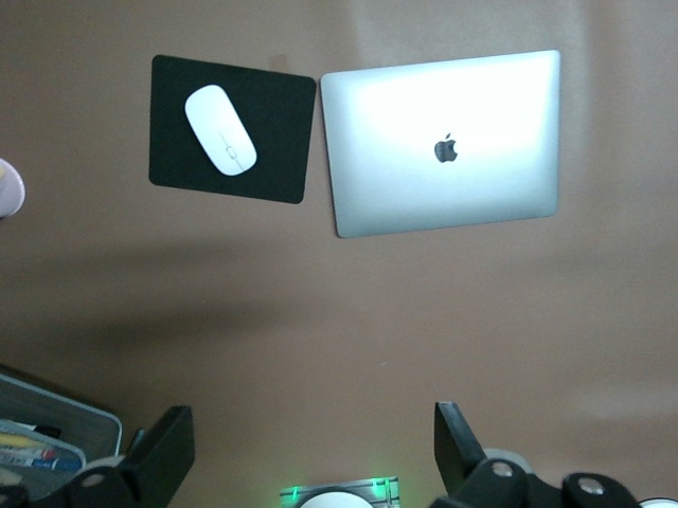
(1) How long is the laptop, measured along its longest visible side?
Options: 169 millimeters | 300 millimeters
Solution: 300 millimeters
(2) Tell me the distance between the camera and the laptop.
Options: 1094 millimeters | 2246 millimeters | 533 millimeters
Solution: 533 millimeters
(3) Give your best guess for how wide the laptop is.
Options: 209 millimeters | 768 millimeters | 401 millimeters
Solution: 209 millimeters
